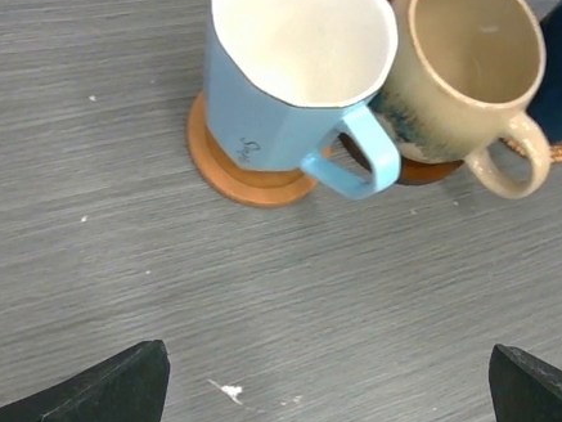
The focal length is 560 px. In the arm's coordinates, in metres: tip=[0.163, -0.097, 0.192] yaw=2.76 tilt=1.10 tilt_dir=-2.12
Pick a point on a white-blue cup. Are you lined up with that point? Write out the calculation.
White-blue cup: at (301, 50)
Spot straight below the gripper: (230, 375)
Gap right in the image ≈ 0.010 m
Gap up in the image ≈ 0.133 m
Image right, in the arm's axes = (cos(yaw), sin(yaw)) = (cos(2.76), sin(2.76)) = (-0.928, 0.372)
Image up, in the arm's axes = (-sin(yaw), cos(yaw)) = (-0.372, -0.928)
Move = gap right · image right + gap up · image up = 0.010 · (-0.928, 0.372) + 0.133 · (-0.372, -0.928) = (-0.059, -0.120) m
Target = tip + move = (0.163, -0.097) + (-0.059, -0.120) = (0.104, -0.217) m
Distance to move = √((-0.059)² + (-0.120)²) = 0.134 m
Lined up (within 0.02 m)? 0.134 ≥ 0.02, so no
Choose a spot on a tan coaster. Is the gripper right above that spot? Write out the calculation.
Tan coaster: at (251, 188)
Spot straight below the gripper: (230, 375)
Gap right in the image ≈ 0.007 m
Gap up in the image ≈ 0.111 m
Image right, in the arm's axes = (cos(yaw), sin(yaw)) = (cos(2.76), sin(2.76)) = (-0.928, 0.372)
Image up, in the arm's axes = (-sin(yaw), cos(yaw)) = (-0.372, -0.928)
Move = gap right · image right + gap up · image up = 0.007 · (-0.928, 0.372) + 0.111 · (-0.372, -0.928) = (-0.048, -0.100) m
Target = tip + move = (0.163, -0.097) + (-0.048, -0.100) = (0.115, -0.197) m
Distance to move = √((-0.048)² + (-0.100)²) = 0.111 m
Lined up (within 0.02 m)? 0.111 ≥ 0.02, so no
